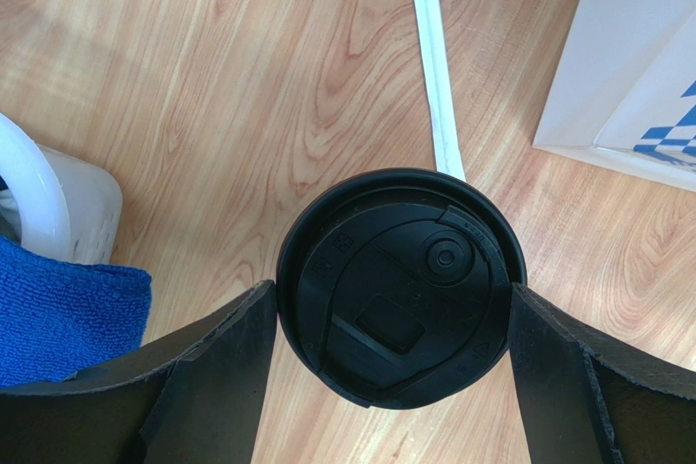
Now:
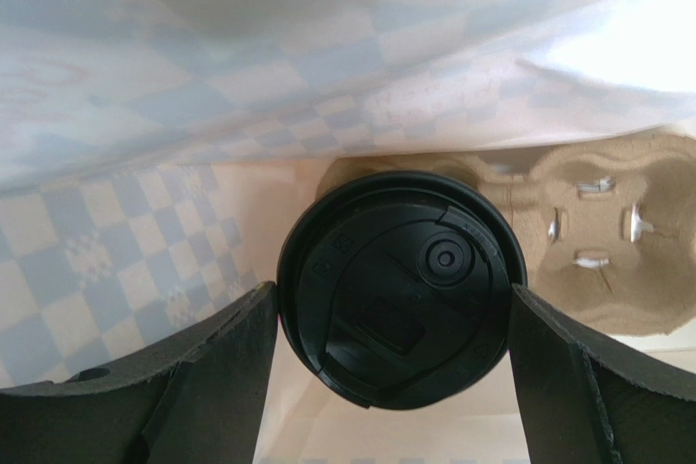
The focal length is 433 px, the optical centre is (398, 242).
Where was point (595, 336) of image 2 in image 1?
on the gripper
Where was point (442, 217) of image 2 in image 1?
moved
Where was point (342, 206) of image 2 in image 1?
moved
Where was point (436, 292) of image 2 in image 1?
moved
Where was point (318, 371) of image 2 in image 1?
moved
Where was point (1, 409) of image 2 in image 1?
on the gripper
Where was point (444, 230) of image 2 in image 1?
moved
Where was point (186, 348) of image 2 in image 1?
on the gripper
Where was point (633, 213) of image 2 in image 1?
out of view
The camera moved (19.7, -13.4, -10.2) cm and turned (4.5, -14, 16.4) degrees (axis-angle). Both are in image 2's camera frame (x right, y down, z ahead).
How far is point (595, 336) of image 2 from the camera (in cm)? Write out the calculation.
Match in image 1: it moves with the camera, so can't triangulate
Estimated depth: about 9.9 cm
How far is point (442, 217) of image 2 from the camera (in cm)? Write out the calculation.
Match in image 1: it moved, so can't triangulate
Estimated depth: about 13.2 cm
